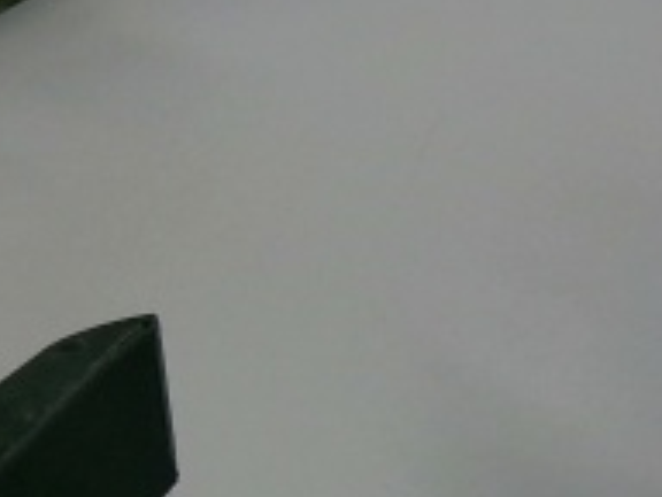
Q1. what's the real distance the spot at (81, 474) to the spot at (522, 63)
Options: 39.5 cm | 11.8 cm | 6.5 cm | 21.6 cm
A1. 21.6 cm

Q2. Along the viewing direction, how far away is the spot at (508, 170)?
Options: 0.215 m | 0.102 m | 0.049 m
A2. 0.215 m

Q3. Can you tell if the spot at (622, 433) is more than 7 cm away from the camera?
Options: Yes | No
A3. Yes

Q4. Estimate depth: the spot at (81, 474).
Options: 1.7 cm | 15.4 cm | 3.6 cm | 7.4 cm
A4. 7.4 cm

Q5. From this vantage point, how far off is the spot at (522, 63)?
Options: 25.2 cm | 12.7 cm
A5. 25.2 cm

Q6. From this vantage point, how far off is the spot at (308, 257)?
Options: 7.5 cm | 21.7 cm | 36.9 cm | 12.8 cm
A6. 21.7 cm

